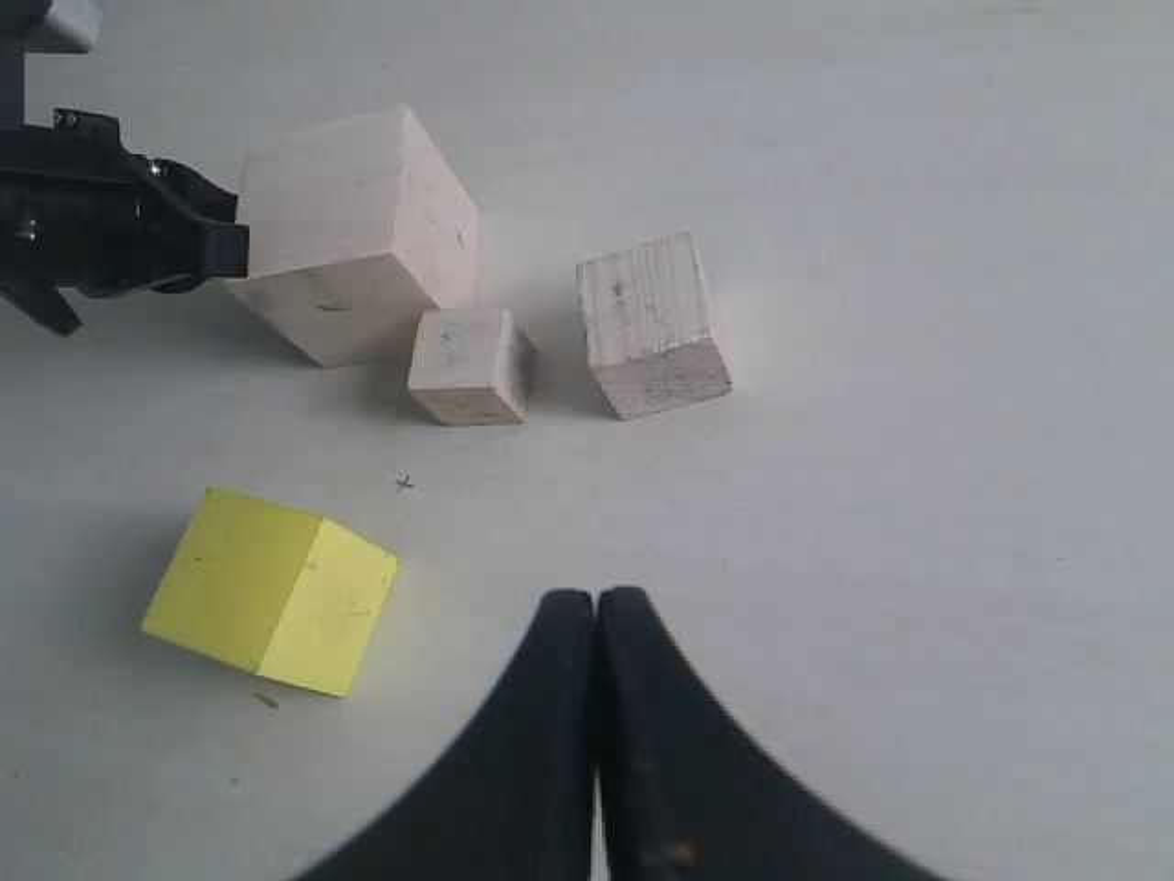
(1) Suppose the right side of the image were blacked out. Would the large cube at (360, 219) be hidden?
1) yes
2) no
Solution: 2) no
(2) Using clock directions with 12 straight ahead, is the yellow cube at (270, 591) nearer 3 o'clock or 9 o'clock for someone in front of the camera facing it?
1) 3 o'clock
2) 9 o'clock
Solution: 1) 3 o'clock
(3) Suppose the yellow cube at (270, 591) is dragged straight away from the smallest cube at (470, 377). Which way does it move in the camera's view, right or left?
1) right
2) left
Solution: 2) left
